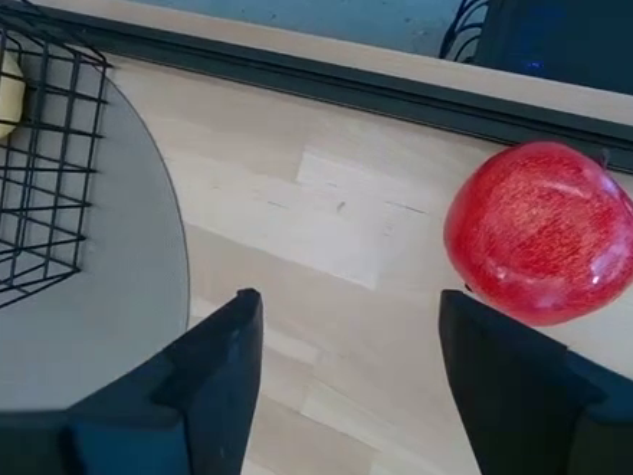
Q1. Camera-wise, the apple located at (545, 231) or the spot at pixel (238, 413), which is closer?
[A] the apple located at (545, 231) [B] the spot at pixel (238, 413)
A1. B

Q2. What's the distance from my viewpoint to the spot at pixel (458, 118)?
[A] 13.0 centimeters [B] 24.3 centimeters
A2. B

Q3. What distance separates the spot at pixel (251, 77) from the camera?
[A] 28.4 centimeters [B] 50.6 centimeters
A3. A

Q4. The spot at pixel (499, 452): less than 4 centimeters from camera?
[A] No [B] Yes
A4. A

